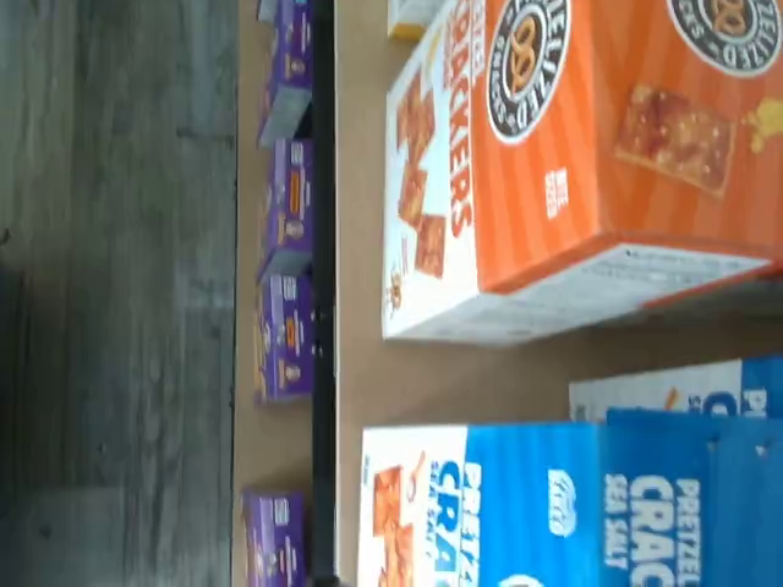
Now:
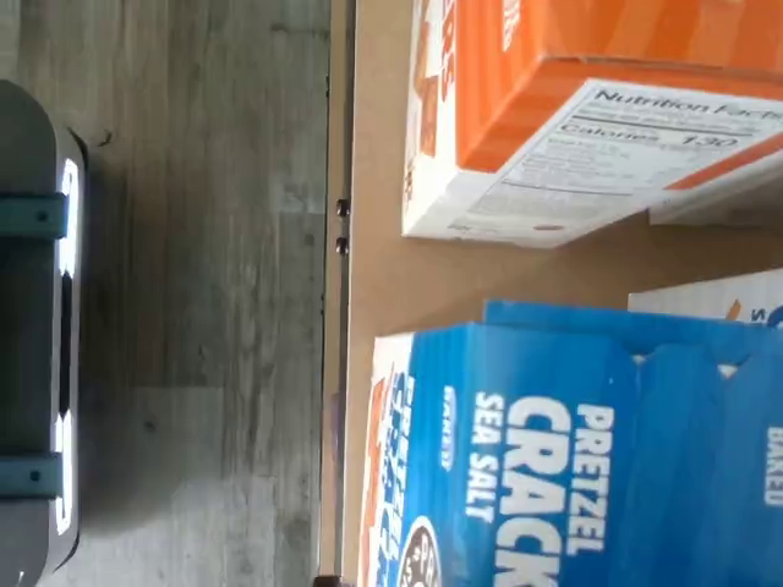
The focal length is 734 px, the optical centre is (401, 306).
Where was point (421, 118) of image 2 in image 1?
[416, 244]
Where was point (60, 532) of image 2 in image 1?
out of view
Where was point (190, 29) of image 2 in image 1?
[94, 130]
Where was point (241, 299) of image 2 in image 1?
[145, 395]
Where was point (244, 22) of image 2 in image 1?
[149, 125]
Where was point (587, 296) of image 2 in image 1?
[537, 387]
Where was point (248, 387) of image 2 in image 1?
[152, 486]
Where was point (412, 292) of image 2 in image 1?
[394, 388]
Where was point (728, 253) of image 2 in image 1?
[644, 349]
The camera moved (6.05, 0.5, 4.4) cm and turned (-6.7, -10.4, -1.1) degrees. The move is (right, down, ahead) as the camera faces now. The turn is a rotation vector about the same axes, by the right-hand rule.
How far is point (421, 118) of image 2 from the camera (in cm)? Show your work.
Match in image 1: (416, 244)
Lens distortion: small
Without the rotation = (416, 244) rotated by (6.7, 10.4, 1.1) degrees = (555, 155)
Shift in x = 555 - 421 = 134 px
Pixels from centre = 555 - 401 = 154 px
Depth = (focal length · move right - pixels from centre · move ahead) / shift = (734 · 6.05 - 154 · 4.4) / 134 = (4440.7 - 677.6) / 134 = 3763.1 / 134 = 28.1 cm
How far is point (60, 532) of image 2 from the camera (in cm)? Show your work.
Match in image 1: out of view, so can't triangulate
Depth ≈ 70.9 cm
